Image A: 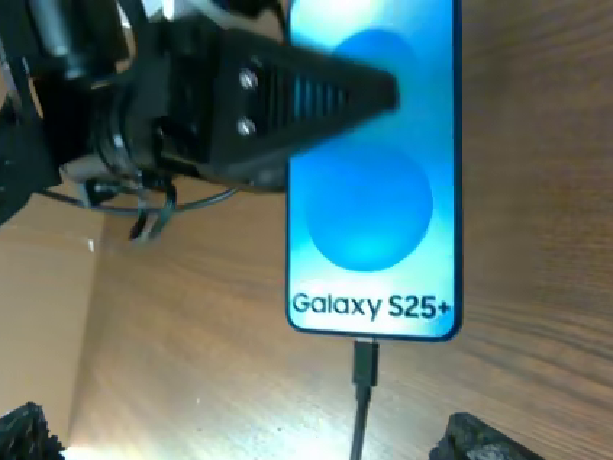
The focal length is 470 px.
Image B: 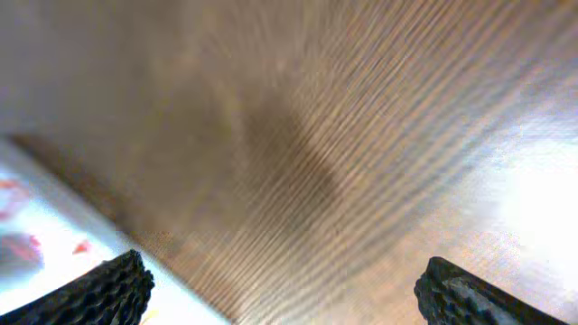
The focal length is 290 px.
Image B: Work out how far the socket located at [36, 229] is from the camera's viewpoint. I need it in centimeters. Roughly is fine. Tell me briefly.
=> Depth: 16 centimeters.
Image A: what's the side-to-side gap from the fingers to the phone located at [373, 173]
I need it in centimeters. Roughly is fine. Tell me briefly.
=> Something like 5 centimeters to the right.
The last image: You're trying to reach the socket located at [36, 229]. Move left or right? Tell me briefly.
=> Hmm, left.
